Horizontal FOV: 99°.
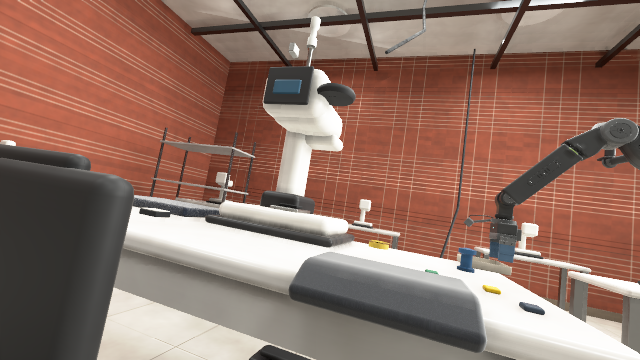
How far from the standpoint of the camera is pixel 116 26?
4.401 metres

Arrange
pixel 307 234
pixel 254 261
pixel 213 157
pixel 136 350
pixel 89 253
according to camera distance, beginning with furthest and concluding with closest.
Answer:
pixel 213 157 > pixel 136 350 > pixel 307 234 > pixel 254 261 > pixel 89 253

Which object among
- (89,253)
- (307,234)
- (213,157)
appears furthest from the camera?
(213,157)

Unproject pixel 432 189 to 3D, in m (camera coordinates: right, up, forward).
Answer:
(2.034, -0.172, 5.018)

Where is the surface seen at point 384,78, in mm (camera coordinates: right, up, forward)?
(1307, 2056, 5623)

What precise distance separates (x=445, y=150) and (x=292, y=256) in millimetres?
4992

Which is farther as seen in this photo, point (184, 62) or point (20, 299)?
point (184, 62)

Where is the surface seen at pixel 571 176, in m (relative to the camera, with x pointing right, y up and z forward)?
(3.985, 0.055, 4.398)

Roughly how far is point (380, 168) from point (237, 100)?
383.6 centimetres

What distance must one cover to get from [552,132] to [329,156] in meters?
3.827

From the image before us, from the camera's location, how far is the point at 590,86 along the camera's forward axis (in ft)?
14.762

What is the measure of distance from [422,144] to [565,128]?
2.193 m

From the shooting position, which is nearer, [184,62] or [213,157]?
[184,62]

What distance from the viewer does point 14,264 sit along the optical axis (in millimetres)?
328

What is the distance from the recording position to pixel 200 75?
6.113 metres

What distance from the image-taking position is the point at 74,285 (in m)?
0.296

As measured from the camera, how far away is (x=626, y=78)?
436.6cm

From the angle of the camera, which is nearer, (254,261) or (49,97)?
(254,261)

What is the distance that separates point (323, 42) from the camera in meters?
5.530

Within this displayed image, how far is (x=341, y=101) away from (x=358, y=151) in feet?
14.711

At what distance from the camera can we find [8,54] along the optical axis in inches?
130.73

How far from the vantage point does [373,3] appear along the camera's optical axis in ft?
14.167

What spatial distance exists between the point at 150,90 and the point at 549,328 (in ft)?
19.891
